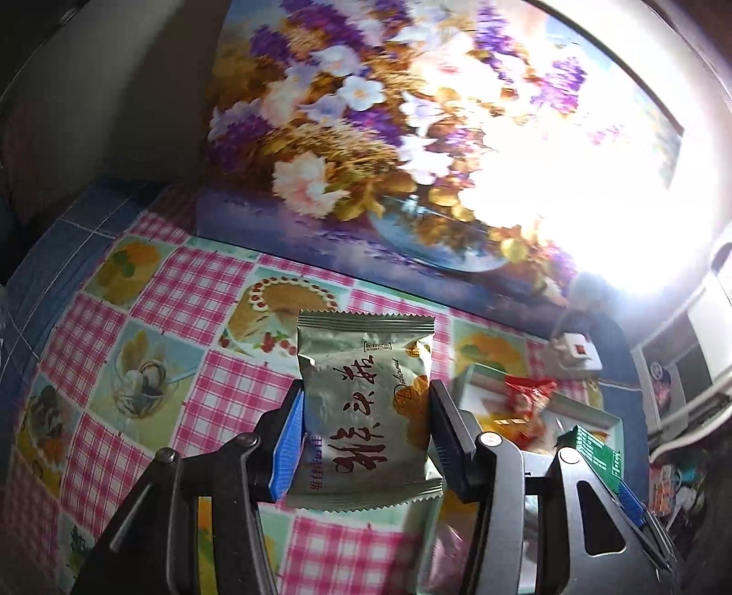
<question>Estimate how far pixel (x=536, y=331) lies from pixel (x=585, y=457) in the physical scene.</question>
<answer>I get 27.5 cm.</answer>
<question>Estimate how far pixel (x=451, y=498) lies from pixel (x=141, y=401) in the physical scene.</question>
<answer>I get 30.1 cm.</answer>
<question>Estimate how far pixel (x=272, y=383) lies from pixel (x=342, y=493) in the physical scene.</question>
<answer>I get 17.2 cm.</answer>
